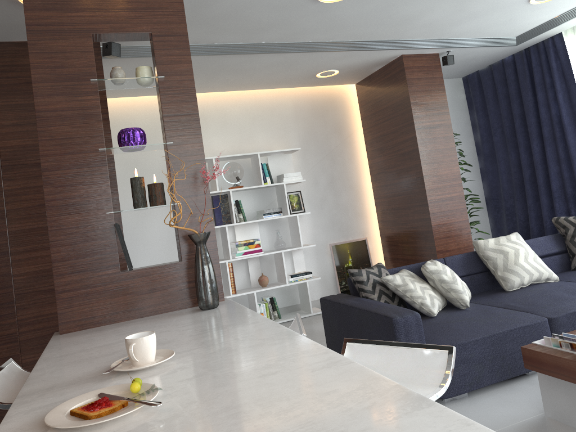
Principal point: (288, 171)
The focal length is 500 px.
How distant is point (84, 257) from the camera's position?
220cm

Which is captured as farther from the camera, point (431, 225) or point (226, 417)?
point (431, 225)

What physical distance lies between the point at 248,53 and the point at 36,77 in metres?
2.31

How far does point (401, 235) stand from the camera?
548 cm

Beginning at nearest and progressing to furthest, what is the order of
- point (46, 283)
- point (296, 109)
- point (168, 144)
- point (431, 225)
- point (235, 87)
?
point (168, 144)
point (46, 283)
point (431, 225)
point (235, 87)
point (296, 109)

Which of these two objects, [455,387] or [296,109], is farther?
[296,109]

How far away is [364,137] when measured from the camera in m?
6.00

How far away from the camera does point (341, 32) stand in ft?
13.7

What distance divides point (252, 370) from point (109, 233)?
50.0 inches

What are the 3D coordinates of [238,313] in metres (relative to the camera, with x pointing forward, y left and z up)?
(2.02, 0.20, -0.57)

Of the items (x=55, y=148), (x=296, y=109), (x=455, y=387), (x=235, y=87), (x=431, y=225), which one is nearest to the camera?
(x=55, y=148)

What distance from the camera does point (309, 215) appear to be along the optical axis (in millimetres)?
5769

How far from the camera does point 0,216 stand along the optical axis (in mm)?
3209

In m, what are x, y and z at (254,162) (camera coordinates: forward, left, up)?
(5.48, 0.37, 0.10)

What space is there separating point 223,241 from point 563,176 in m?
3.72

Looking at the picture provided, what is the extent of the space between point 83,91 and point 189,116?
49cm

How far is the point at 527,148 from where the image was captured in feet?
19.0

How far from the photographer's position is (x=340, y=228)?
588cm

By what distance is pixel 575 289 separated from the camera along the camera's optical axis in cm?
340

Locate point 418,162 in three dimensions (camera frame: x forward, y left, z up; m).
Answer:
(5.03, -1.32, 0.09)

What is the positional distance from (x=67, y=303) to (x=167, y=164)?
76cm

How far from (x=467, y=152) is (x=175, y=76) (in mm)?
4983

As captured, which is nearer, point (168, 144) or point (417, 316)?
point (168, 144)
